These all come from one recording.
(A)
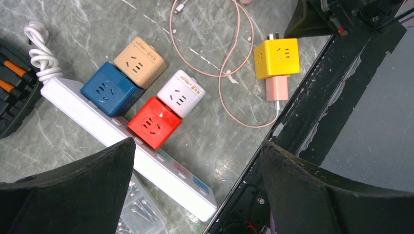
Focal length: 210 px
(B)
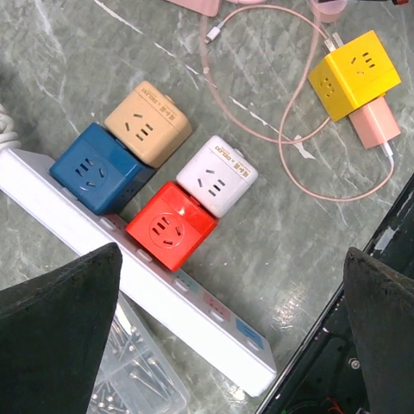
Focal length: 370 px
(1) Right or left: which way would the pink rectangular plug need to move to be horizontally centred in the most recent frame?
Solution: left
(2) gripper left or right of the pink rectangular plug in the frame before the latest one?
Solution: left
